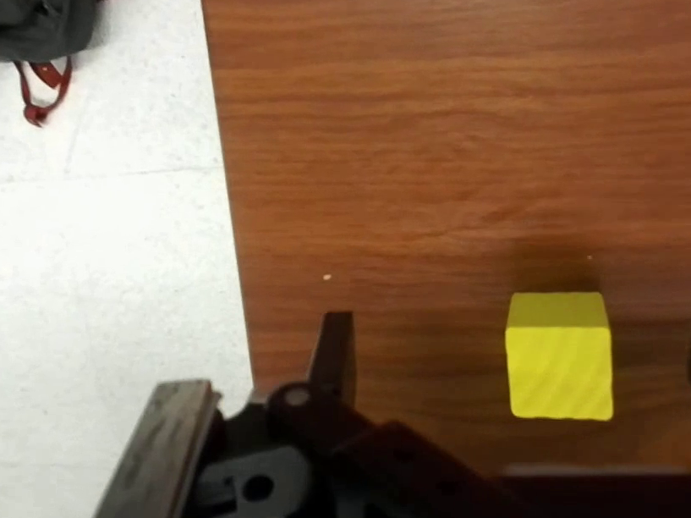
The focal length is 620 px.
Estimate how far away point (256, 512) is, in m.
0.115
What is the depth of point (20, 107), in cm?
104.5
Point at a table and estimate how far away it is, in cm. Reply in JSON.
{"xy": [567, 131], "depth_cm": 19.9}
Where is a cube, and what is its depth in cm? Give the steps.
Pixel: (561, 371)
Edges: (559, 292), (559, 419)
Size in the image = 419 − 292 = 127 px
True size ≈ 4.0 cm
Depth = focal length × true size ÷ size in the image = 620 × 4.0 ÷ 127 = 19.5 cm
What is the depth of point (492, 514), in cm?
7.7
